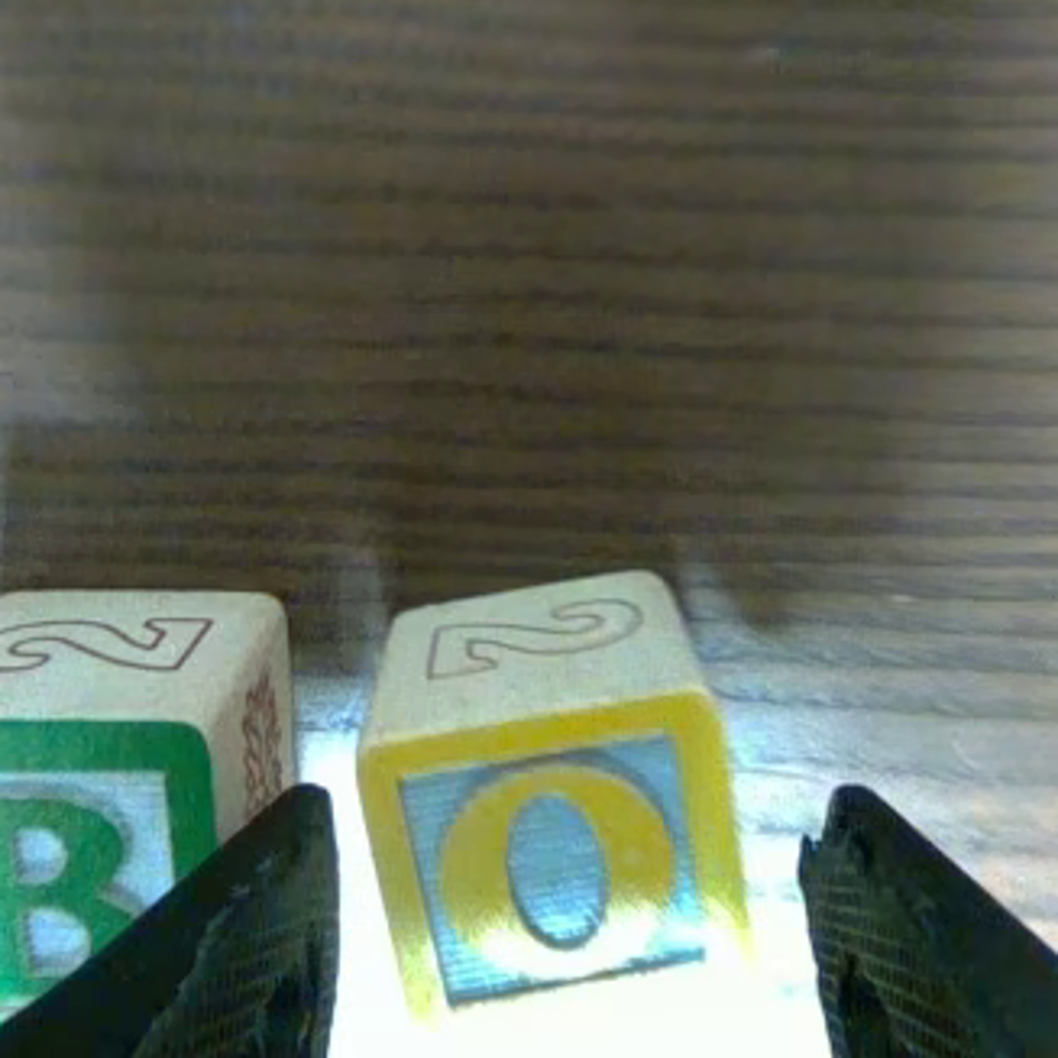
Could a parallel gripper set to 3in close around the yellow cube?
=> yes
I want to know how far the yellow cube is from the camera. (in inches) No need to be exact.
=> 3
